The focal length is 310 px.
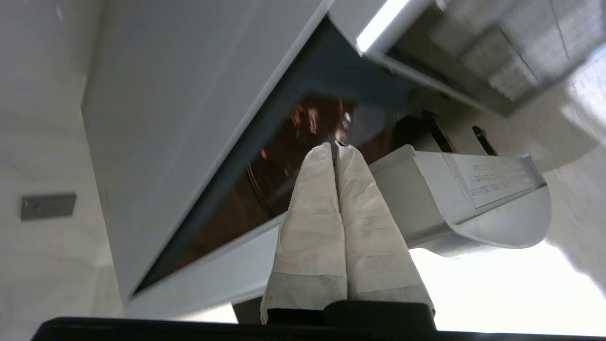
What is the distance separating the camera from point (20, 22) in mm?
380

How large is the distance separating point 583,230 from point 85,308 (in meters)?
1.224

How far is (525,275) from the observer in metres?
0.307

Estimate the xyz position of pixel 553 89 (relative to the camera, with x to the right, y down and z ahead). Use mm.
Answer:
(236, -78, 288)

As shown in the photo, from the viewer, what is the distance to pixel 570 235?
0.927 ft

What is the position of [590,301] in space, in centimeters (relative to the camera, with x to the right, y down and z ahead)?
(25.9, 11.8, 27.6)

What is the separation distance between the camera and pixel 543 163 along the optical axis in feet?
0.963

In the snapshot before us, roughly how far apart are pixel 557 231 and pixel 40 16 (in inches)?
25.03

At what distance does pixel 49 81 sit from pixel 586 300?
2.304ft

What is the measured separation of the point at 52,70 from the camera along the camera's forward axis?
1.436 ft

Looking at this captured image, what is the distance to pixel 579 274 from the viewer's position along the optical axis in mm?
280

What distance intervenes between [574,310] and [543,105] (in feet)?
0.638

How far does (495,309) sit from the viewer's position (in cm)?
32.7

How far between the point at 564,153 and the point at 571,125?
2.5 centimetres

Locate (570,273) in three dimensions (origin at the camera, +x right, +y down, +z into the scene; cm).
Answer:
(24.9, 9.5, 28.4)

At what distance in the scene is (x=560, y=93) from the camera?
281 millimetres

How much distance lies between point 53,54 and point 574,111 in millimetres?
622

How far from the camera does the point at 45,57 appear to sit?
1.381ft
